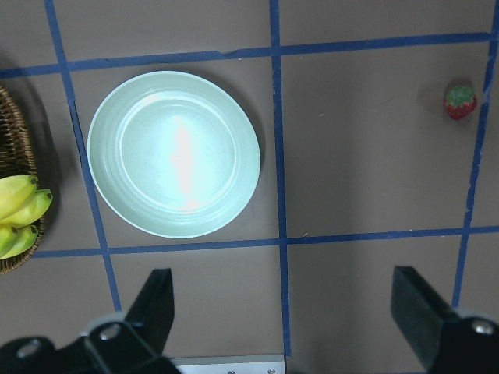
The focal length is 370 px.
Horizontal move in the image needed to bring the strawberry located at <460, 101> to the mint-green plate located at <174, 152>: left.
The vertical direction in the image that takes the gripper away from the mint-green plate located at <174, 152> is down.
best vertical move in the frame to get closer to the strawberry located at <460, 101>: up
